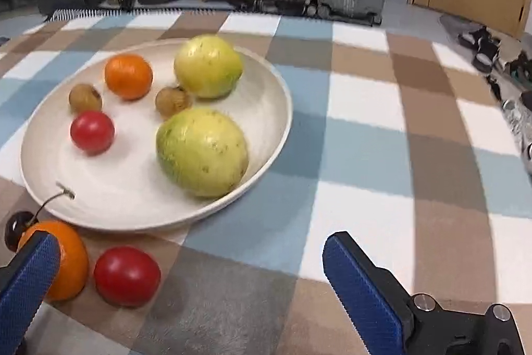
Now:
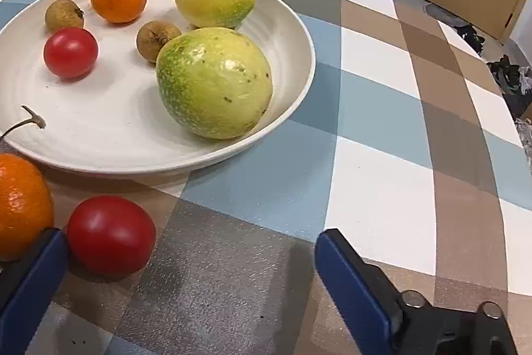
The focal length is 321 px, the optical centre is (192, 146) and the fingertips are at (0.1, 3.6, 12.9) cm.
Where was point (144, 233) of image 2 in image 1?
[151, 273]
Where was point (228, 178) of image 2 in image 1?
[220, 226]
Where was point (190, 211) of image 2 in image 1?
[189, 255]
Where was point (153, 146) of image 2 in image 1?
[159, 205]
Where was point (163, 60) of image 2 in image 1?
[158, 141]
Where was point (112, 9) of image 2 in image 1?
[123, 88]
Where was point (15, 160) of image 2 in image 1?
[54, 224]
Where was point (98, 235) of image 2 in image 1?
[116, 275]
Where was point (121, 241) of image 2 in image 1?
[133, 279]
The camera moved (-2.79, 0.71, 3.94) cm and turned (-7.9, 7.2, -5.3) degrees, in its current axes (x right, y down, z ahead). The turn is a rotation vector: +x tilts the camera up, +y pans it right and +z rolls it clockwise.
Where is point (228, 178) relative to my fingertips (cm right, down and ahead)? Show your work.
Match in image 1: (220, 226)
Lens distortion: small
Corrected for the turn = (220, 226) rotated by (7.9, -7.2, 5.3) degrees = (174, 181)
Shift in x = 174 - 228 = -54 px
Pixels from centre = 174 - 192 = -18 px
Depth = (focal length * move right - pixels from centre * move ahead) / shift = (321 * (-2.79) - (-18) * 3.94) / (-54) = (-895.59 - (-70.92)) / (-54) = -824.67 / (-54) = 15.3 cm
Right of the camera = (x - centre x) * depth / focal length = (228 - 192) * 15.3 / 321 = 1.7 cm
Down from the camera = (y - centre y) * depth / focal length = (178 - 146) * 15.3 / 321 = 1.5 cm
Offset = (right, down, depth) - fingertips = (1.7, 1.5, 15.3) - (0.1, 3.6, 12.9) = (1.6, -2.1, 2.4) cm
Between the fingers? no
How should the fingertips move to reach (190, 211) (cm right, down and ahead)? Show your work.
Match in image 1: (189, 255)
Lens distortion: small
Corrected for the turn = (189, 255) rotated by (7.9, -7.2, 5.3) degrees = (141, 206)
Shift in x = 141 - 190 = -49 px
Pixels from centre = 141 - 192 = -51 px
Depth = (focal length * move right - pixels from centre * move ahead) / shift = (321 * (-2.79) - (-51) * 3.94) / (-49) = (-895.59 - (-200.94)) / (-49) = -694.65 / (-49) = 14.2 cm
Right of the camera = (x - centre x) * depth / focal length = (190 - 192) * 14.2 / 321 = -0.1 cm
Down from the camera = (y - centre y) * depth / focal length = (211 - 146) * 14.2 / 321 = 2.9 cm
Offset = (right, down, depth) - fingertips = (-0.1, 2.9, 14.2) - (0.1, 3.6, 12.9) = (-0.2, -0.7, 1.3) cm
Between the fingers? maybe
